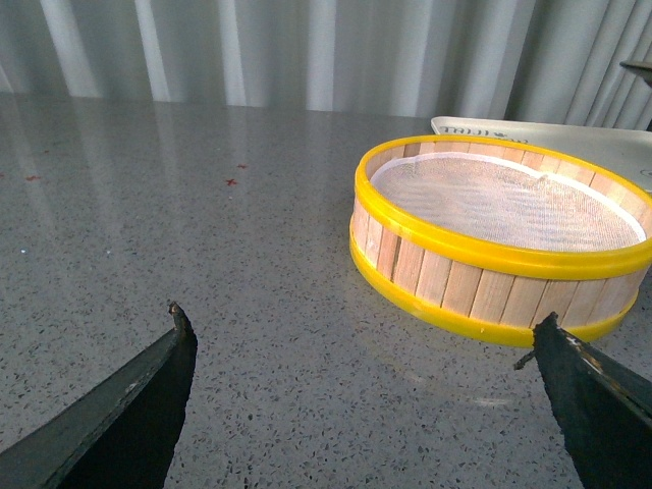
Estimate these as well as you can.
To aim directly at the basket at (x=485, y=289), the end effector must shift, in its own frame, down.
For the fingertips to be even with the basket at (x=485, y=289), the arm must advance 11.2 centimetres.
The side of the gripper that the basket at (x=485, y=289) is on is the right.
